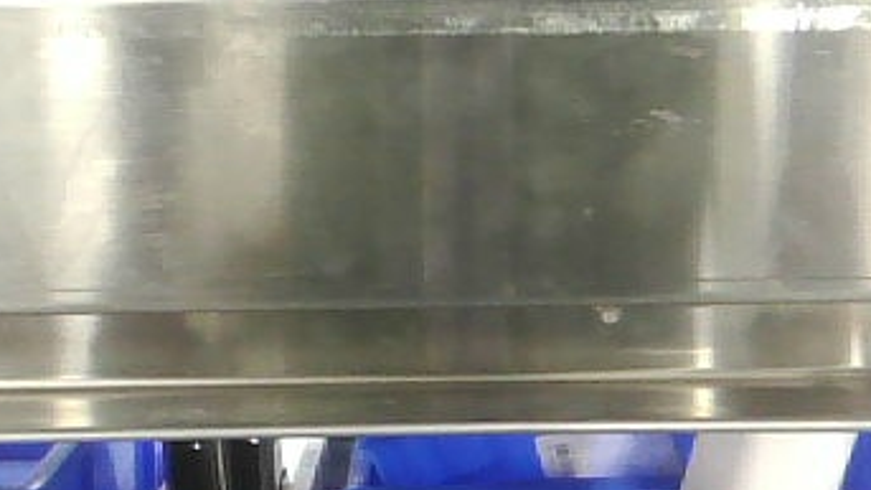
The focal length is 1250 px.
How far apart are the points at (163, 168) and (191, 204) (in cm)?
0.9
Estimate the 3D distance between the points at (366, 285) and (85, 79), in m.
0.073
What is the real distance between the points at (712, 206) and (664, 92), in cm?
2.7
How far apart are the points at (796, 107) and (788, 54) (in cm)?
1.1
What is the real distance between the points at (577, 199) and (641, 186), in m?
0.014
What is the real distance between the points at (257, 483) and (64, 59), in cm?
102.8
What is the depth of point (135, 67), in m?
0.261
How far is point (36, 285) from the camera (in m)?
0.272
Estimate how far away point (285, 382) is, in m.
0.310
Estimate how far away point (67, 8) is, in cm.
25.8
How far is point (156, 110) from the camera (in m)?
0.263
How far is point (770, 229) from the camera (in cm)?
26.9
